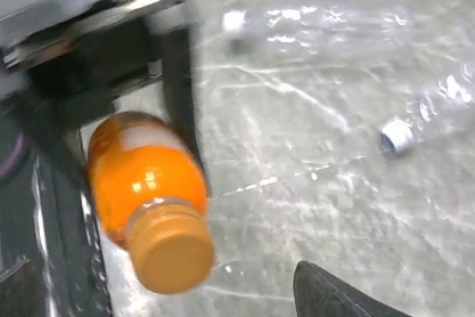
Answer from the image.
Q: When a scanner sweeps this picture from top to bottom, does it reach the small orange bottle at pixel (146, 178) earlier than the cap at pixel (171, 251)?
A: yes
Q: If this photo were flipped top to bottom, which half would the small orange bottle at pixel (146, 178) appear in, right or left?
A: left
